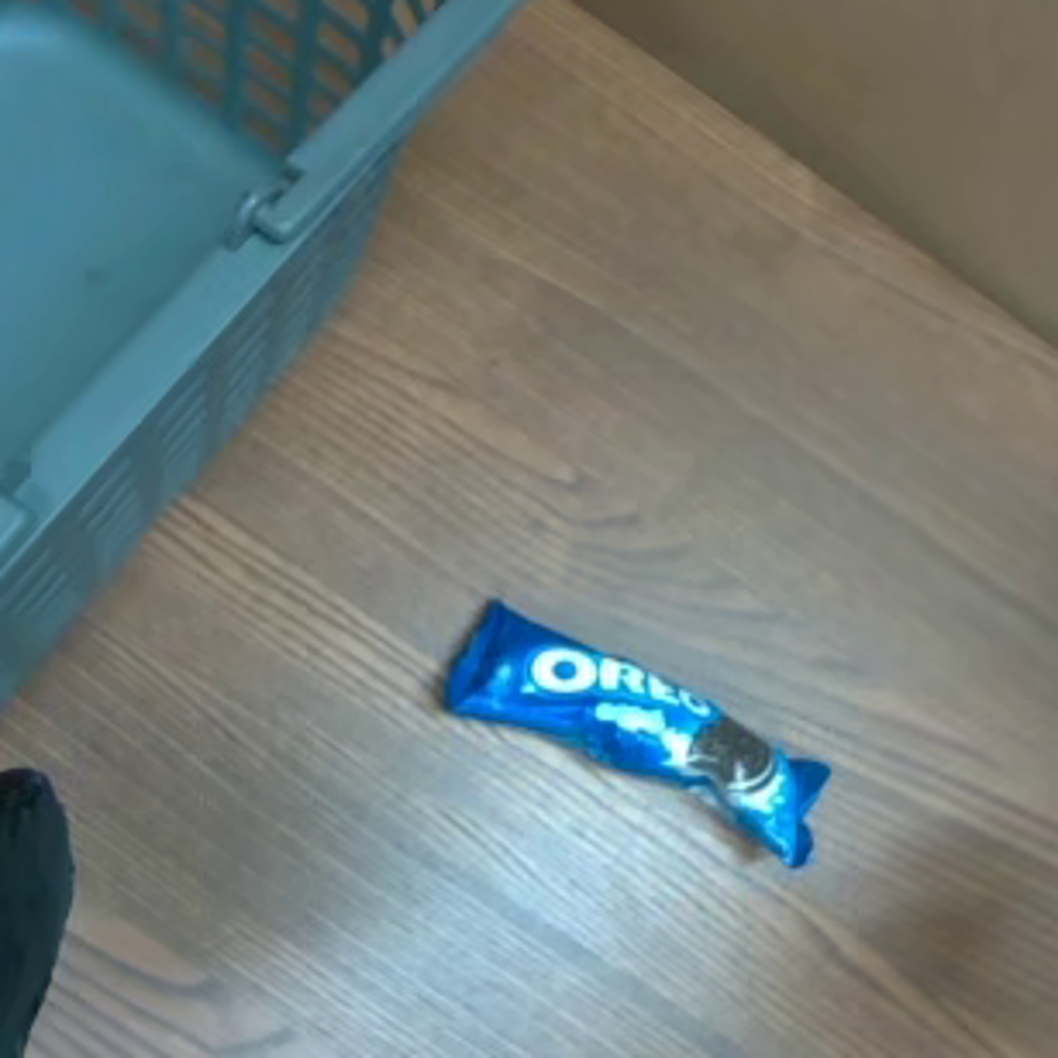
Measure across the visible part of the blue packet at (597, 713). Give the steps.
True span: about 17.8 cm
Edges: (463, 652), (808, 810)
Span in pixels = sqrt((808 - 463)^2 + (810 - 652)^2) = 379 px
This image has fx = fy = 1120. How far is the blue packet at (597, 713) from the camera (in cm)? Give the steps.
Depth = focal length * true span / span in pixels = 1120 * 17.8 / 379 = 52.6 cm
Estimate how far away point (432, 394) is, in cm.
57.8
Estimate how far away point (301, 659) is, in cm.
52.0
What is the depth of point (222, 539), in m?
0.526
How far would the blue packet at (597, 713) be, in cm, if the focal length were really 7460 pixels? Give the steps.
Depth = focal length * true span / span in pixels = 7460 * 17.8 / 379 = 350.4 cm
